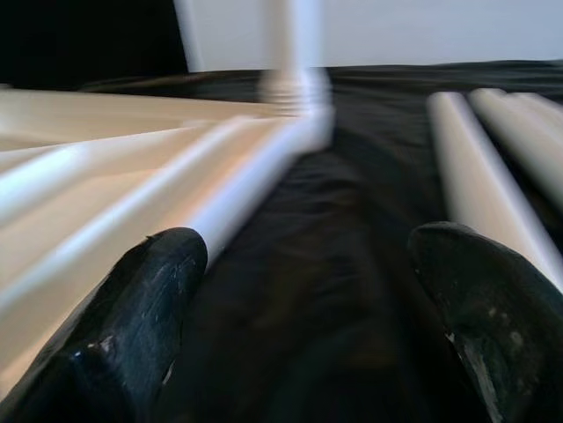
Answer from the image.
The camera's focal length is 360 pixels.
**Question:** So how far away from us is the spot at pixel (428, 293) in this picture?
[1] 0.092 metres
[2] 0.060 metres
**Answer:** 1

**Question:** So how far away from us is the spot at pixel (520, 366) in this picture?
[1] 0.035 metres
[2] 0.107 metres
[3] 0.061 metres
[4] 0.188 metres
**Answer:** 3

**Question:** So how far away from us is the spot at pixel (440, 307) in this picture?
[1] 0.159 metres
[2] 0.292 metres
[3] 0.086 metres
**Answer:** 3

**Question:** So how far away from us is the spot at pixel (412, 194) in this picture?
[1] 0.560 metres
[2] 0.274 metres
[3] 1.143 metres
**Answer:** 2

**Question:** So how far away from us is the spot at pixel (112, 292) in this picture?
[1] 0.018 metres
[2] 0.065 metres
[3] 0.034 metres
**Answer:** 2

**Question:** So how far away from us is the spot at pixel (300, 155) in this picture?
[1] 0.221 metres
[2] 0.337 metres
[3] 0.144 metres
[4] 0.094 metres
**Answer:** 2

